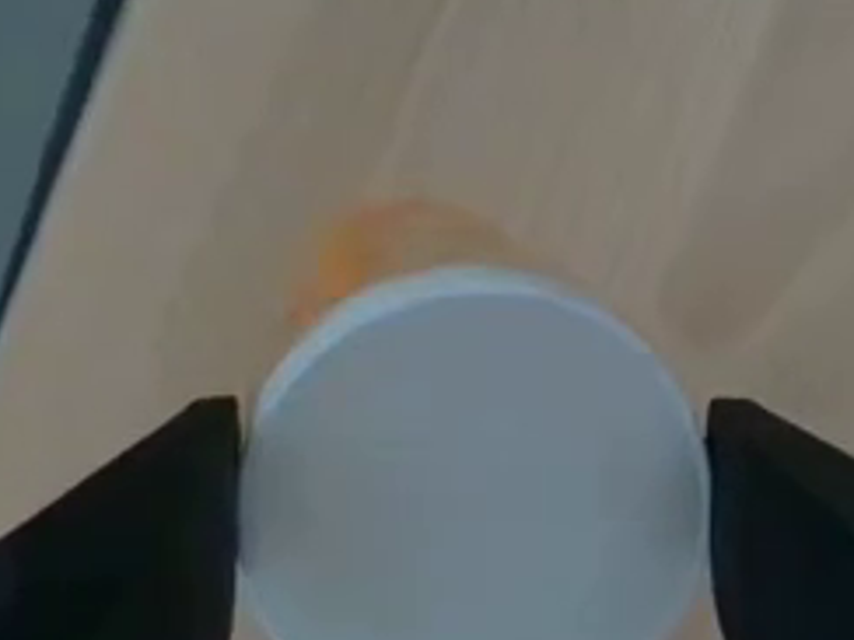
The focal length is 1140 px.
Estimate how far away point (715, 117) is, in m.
0.199
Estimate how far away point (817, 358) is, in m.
0.194
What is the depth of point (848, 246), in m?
0.194
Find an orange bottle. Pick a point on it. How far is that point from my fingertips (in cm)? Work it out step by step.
Where the fingertips would meet: pixel (487, 463), depth: about 11.0 cm
Orange bottle: pixel (477, 487), depth: about 10.3 cm
Forward = object depth - fingertip depth = 10.3 - 11.0 = -0.7 cm
Right of the fingertips: about -0.1 cm
Down from the fingertips: about 0.1 cm
Total distance = sqrt(forward^2 + right^2 + down^2) = sqrt((-0.7)^2 + (-0.1)^2 + 0.1^2) = 0.7 cm
